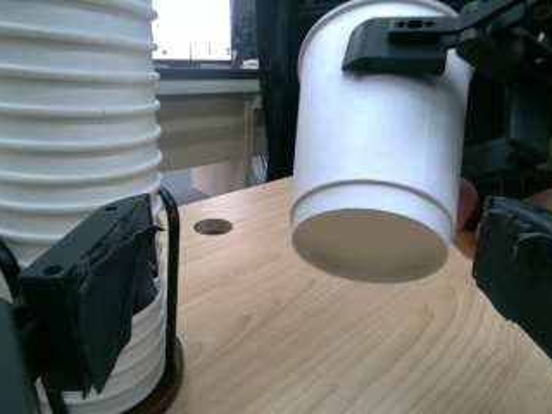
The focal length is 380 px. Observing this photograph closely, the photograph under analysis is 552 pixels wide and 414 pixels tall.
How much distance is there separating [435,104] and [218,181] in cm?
220.0

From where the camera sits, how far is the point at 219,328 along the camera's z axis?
304mm

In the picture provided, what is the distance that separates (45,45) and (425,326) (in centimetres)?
32.2

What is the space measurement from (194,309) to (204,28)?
6.554ft

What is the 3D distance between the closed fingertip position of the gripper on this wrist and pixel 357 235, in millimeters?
32

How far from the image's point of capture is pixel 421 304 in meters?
0.347

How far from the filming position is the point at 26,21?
0.136m

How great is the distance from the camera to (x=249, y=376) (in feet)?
0.852

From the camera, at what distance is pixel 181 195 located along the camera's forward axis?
2.412 metres

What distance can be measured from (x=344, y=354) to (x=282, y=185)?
39.2 cm

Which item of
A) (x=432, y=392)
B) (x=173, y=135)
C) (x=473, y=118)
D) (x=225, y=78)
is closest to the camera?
(x=473, y=118)

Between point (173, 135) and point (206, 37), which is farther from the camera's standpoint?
point (206, 37)

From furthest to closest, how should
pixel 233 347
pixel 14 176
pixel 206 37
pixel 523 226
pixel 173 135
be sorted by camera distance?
pixel 206 37 → pixel 173 135 → pixel 233 347 → pixel 14 176 → pixel 523 226

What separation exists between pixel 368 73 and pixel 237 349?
221mm

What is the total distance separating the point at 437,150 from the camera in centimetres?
13.4

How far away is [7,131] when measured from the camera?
0.487 feet

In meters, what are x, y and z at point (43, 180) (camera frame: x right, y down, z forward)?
(-0.095, -0.011, 0.154)

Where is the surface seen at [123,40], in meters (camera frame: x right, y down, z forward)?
(-0.064, -0.070, 0.156)

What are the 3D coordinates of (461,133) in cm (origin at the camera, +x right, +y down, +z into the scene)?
(7.3, -2.9, 14.7)

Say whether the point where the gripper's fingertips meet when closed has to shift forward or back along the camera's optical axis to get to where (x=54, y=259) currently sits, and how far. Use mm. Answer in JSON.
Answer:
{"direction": "back", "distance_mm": 45}

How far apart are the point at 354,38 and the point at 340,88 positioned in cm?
2.1

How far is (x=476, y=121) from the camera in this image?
174 millimetres

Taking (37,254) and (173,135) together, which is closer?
(37,254)

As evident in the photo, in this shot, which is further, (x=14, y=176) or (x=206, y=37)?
(x=206, y=37)

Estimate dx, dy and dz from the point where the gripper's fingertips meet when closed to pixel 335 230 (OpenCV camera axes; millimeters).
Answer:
(12, 1, 25)

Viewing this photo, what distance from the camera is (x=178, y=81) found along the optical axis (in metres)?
1.658

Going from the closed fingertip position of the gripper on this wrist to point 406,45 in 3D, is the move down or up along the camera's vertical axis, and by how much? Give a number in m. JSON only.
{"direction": "up", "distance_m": 0.068}
